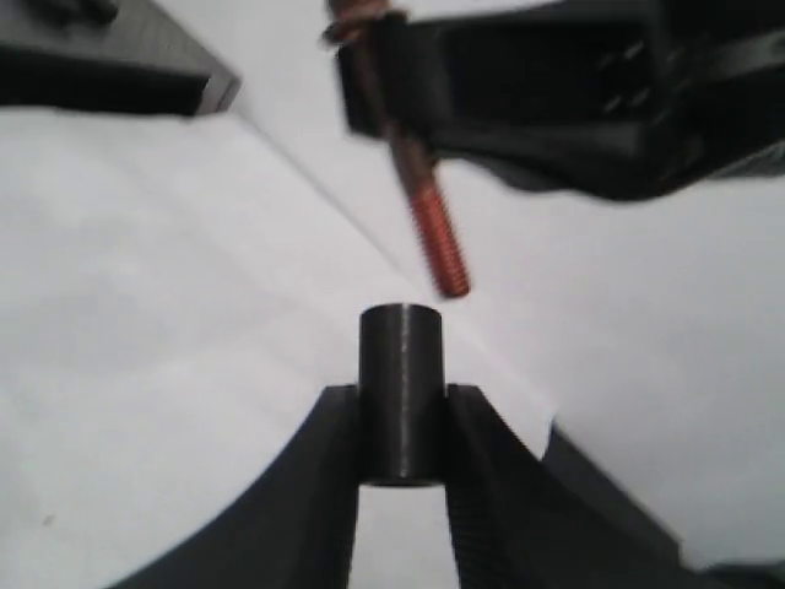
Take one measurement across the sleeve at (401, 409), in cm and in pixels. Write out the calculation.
True size ≈ 3.4 cm
Opposite edges: (401, 303), (401, 486)
Apparent size = 486 - 303 = 183 px
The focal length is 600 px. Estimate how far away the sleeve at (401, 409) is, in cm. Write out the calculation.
Distance from the camera = focal length * true size / apparent size = 600 * 3.4 / 183 = 11.1 cm
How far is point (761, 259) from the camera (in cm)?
60.0
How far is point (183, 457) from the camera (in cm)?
41.4
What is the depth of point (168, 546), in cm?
36.2
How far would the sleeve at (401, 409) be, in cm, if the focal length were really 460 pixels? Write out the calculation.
Distance from the camera = focal length * true size / apparent size = 460 * 3.4 / 183 = 8.5 cm
